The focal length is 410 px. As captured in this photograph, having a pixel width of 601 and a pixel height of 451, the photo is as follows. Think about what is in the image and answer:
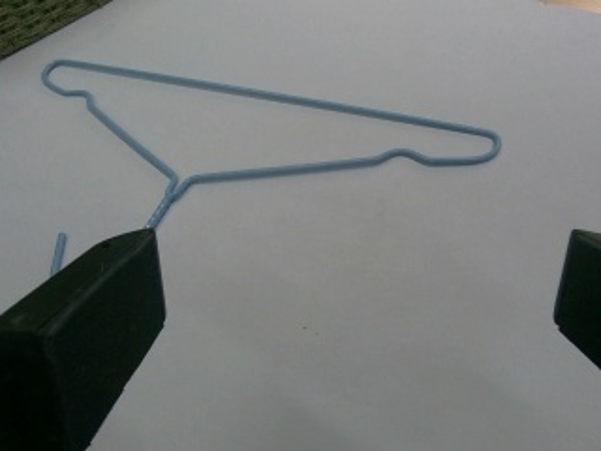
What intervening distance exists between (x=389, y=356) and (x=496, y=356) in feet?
0.171

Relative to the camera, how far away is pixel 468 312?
8.24 inches

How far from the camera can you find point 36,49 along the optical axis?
0.407 meters

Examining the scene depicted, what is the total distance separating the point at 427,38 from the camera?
36.2 centimetres

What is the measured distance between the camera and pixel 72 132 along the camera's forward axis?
1.076ft

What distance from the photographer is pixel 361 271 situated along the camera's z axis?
0.755 feet

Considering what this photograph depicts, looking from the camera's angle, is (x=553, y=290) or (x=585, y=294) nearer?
(x=585, y=294)

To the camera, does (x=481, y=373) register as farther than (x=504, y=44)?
No

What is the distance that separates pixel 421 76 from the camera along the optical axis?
33.0 centimetres

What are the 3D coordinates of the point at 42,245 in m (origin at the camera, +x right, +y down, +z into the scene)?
(-0.162, 0.012, 0.264)

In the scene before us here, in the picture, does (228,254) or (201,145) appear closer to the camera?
(228,254)

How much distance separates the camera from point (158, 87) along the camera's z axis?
0.353 metres

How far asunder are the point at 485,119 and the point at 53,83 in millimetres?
366

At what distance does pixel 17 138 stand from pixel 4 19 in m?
0.148

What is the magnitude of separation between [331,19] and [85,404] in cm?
40.6

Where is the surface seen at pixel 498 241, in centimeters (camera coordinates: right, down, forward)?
(11.6, 0.9, 23.3)

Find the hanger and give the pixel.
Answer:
(280, 141)

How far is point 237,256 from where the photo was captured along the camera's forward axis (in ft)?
0.801
